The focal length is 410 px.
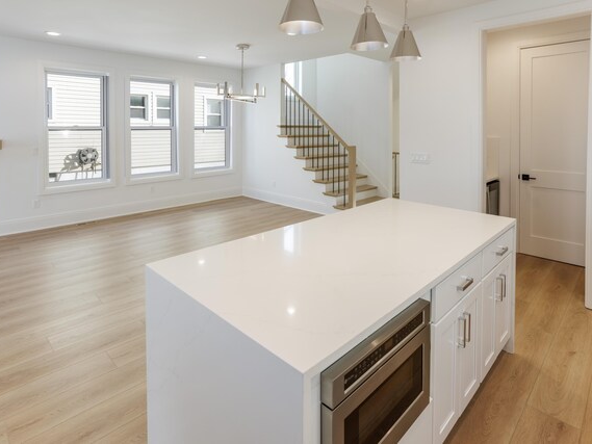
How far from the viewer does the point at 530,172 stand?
4531 millimetres

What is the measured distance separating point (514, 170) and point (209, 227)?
13.4 feet

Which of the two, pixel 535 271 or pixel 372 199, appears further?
pixel 372 199

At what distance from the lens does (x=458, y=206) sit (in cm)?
419

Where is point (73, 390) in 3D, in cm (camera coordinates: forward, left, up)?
(223, 122, -92)

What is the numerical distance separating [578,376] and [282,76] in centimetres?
649

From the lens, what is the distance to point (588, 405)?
7.12 feet

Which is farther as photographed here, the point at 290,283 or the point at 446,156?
the point at 446,156

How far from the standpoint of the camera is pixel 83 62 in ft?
19.8

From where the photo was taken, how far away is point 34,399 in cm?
214

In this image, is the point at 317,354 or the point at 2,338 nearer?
the point at 317,354

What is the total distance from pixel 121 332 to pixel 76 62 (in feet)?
15.7

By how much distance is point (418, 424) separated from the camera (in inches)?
59.4

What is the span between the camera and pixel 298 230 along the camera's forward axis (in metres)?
2.23

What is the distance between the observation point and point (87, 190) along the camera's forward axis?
6.35m

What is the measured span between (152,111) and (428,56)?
489cm

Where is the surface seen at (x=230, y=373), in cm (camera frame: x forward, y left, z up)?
(116, 19, -43)

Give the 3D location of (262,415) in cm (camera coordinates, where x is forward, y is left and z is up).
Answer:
(105, 9, -50)

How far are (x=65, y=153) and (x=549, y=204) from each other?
21.5 feet

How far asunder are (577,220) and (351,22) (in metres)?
3.23

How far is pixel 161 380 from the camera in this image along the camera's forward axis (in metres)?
1.53

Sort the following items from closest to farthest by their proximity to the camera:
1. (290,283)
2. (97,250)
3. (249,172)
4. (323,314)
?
1. (323,314)
2. (290,283)
3. (97,250)
4. (249,172)

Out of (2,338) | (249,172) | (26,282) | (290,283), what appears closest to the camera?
(290,283)
